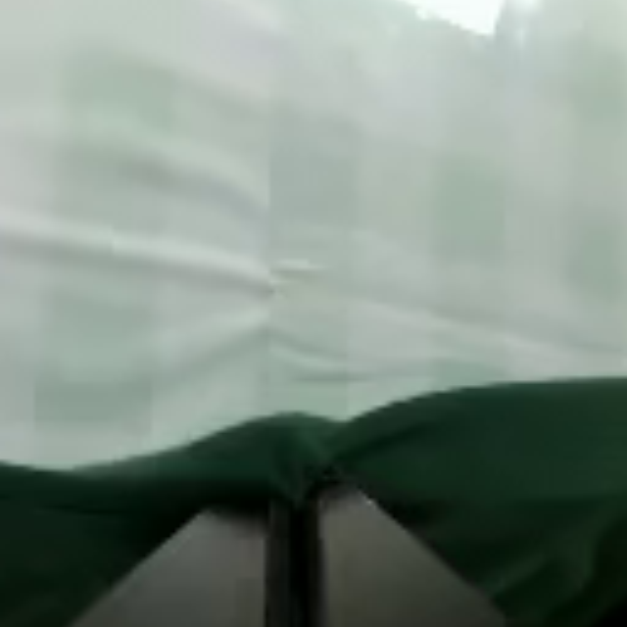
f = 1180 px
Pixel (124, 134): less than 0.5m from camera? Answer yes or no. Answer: Yes.
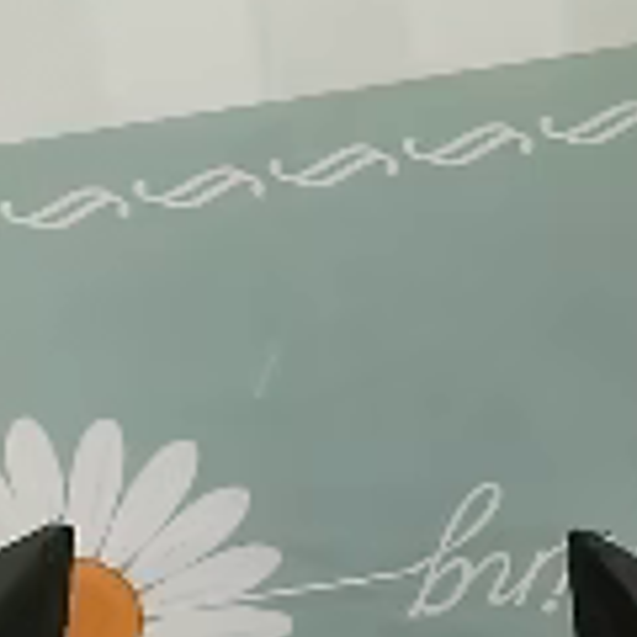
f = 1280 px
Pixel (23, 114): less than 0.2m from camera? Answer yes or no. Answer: No.
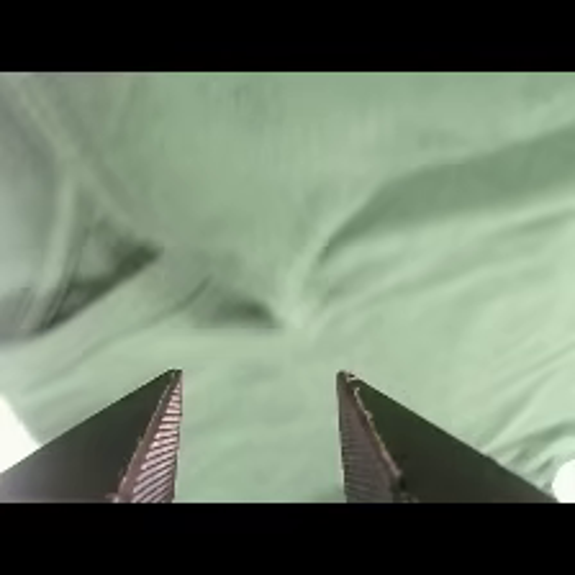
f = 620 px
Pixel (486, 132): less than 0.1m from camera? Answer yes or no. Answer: No.
